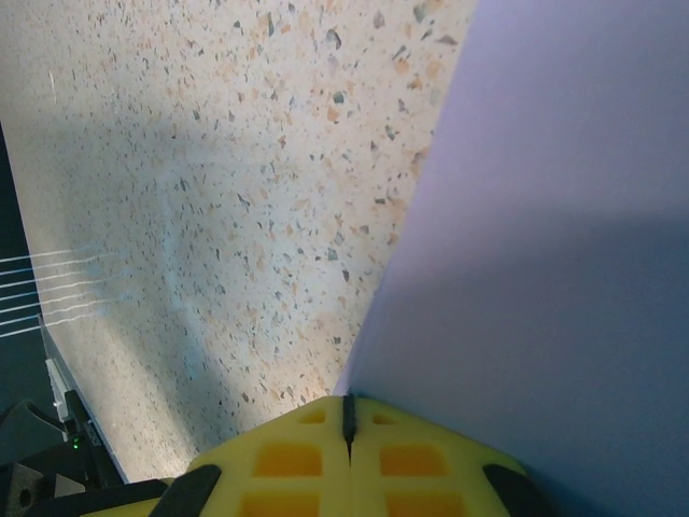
The lilac paper seen at (549, 237) relative to the end effector axis, up/down, as seen from the wrist camera? No need to be exact.
Answer: 50 millimeters up
Would the gripper have to move left or right to meet the lilac paper seen at (549, 237)?
Answer: Right
